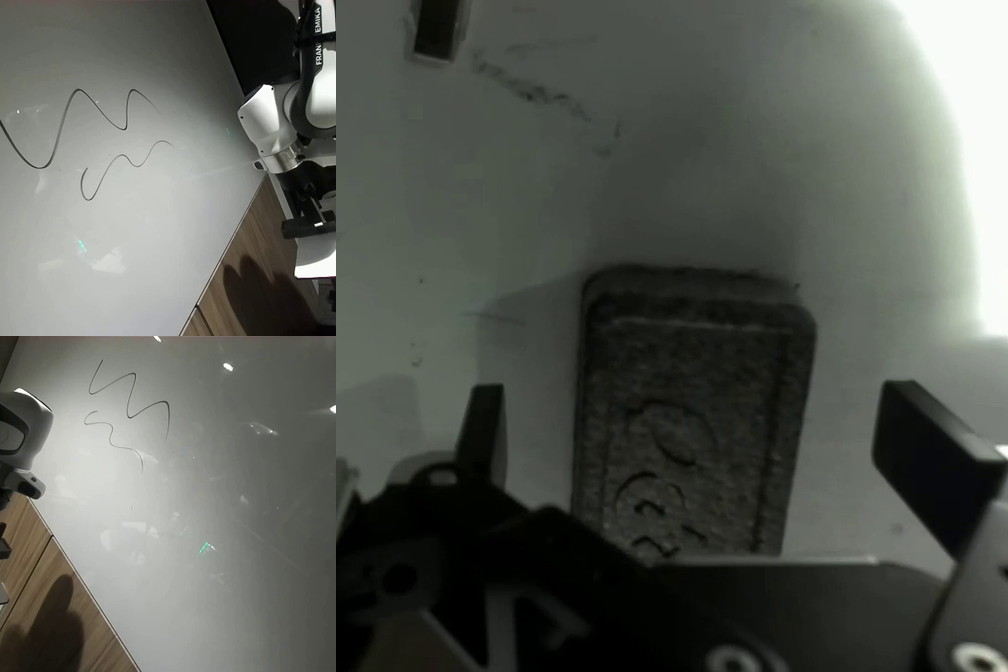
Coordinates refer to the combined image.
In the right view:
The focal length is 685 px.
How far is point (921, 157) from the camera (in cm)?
16.0
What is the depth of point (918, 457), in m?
0.142
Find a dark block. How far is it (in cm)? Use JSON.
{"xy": [703, 393], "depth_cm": 15.7}
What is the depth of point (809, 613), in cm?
8.7
